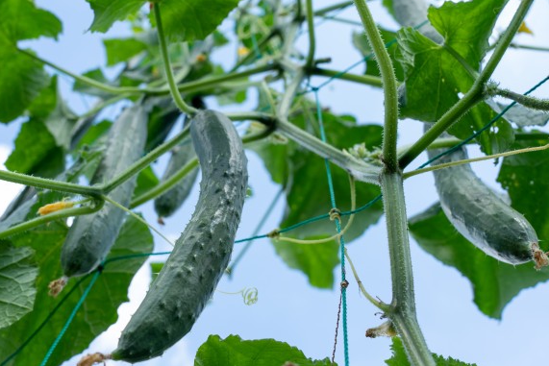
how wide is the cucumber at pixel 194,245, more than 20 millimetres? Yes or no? Yes
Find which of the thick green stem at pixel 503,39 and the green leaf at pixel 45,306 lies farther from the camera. The green leaf is further.
